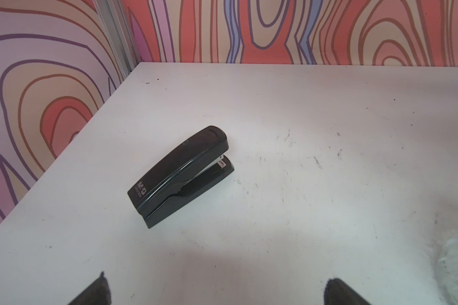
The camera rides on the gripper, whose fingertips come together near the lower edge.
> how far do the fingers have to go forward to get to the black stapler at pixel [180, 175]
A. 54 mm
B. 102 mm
B.
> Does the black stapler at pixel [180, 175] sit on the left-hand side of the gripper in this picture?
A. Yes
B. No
A.
